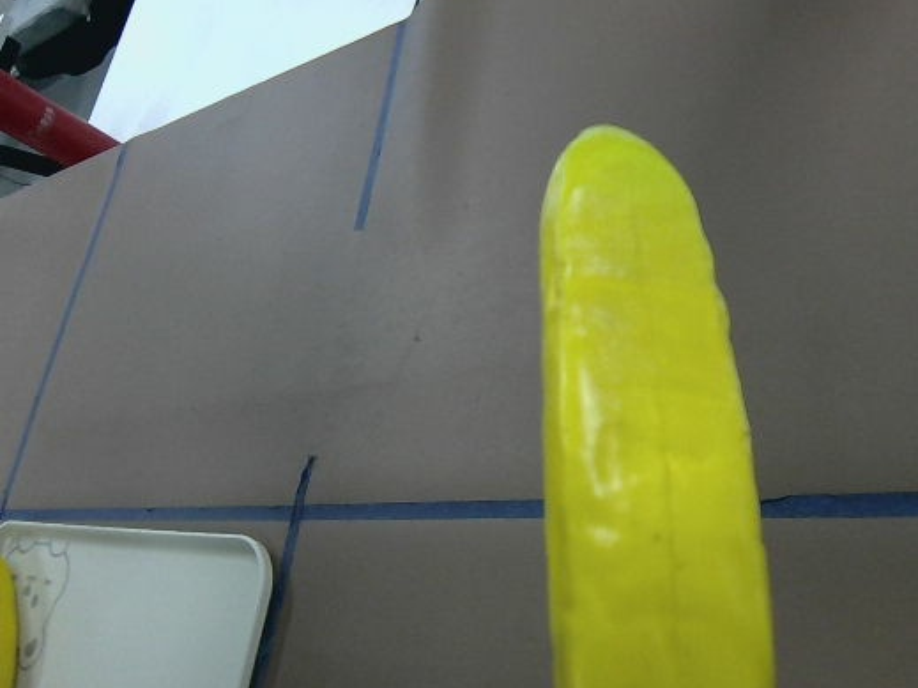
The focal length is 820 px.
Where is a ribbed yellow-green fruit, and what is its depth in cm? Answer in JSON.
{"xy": [655, 540], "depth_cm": 9.5}
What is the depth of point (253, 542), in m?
0.516
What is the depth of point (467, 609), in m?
0.426
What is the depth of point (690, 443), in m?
0.101
